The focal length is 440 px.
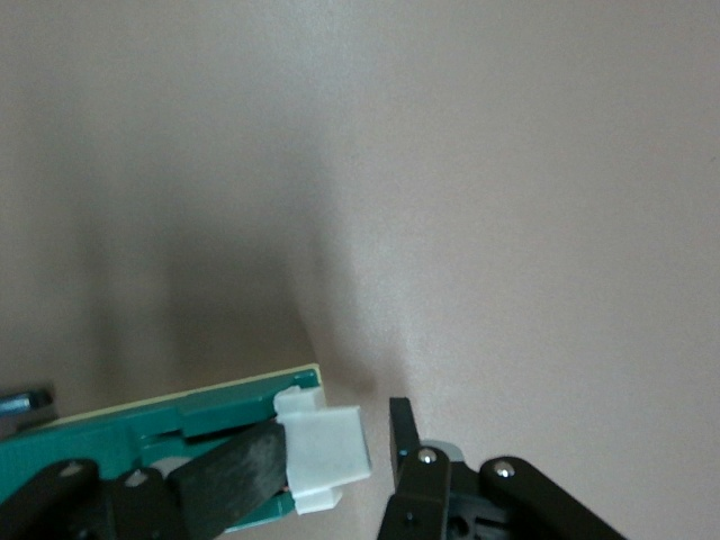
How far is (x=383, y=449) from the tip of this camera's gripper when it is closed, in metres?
0.042

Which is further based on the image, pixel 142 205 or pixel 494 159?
pixel 494 159

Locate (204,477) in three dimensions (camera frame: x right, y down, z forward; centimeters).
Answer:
(-4.1, 5.3, 11.1)

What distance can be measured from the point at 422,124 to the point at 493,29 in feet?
0.208

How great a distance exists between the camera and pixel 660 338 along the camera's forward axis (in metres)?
0.216

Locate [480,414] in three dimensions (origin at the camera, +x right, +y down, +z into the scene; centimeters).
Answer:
(5.5, 6.6, 20.2)

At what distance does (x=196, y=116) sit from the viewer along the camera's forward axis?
7.73 inches

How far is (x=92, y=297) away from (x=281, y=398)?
104 millimetres

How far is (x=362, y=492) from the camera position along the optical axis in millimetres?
193

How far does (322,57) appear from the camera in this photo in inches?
8.09

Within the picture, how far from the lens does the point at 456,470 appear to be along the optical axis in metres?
0.119

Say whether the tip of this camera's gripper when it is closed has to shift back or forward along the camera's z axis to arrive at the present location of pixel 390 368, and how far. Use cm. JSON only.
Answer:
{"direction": "forward", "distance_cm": 3.5}

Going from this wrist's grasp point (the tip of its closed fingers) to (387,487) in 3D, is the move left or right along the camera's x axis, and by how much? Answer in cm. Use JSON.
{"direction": "right", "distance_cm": 2.2}

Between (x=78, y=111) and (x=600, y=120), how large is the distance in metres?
0.249

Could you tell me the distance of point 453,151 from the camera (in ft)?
0.688

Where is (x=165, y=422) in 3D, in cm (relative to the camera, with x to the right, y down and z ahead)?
(-7.1, 5.4, 15.6)

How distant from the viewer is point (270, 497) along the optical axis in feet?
0.452

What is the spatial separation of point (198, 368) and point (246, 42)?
151mm

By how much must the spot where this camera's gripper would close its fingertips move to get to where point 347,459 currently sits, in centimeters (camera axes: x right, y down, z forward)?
(0.6, 0.0, -2.6)

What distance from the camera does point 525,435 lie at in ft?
0.668

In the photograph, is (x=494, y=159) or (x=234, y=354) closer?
(x=234, y=354)

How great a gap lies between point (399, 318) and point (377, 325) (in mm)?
11

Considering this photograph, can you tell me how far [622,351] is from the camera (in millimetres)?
213

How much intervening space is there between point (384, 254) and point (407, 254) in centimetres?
1.1

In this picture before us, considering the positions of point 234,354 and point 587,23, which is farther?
point 587,23
